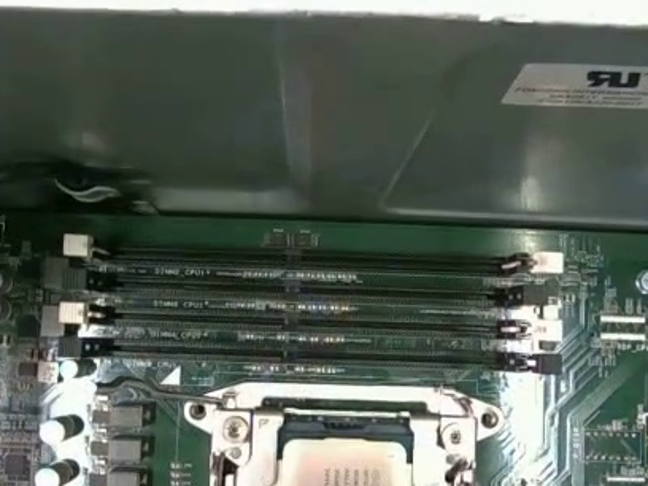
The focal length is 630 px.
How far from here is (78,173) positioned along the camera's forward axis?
0.17 meters

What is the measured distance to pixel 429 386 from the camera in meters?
0.20

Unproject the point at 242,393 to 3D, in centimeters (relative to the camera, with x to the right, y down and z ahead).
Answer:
(-2.6, 4.8, 19.8)

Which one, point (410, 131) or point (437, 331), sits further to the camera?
point (437, 331)

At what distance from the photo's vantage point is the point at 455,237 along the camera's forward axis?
207 mm

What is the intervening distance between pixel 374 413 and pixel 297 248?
5.8cm

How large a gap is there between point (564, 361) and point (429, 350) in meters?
0.04

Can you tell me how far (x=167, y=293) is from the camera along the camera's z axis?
0.20m

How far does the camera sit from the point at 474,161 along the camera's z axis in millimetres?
147

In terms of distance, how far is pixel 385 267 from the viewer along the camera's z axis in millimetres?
205

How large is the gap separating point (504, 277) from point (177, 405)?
0.11 metres

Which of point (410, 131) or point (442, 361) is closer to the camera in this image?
point (410, 131)

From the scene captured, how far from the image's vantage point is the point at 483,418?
201 millimetres

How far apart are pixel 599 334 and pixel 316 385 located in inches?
3.73

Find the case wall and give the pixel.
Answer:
[281, 107]

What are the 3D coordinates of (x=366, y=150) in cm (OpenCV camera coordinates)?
(0.9, -2.0, 14.1)

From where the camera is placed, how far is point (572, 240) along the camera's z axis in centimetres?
21.1
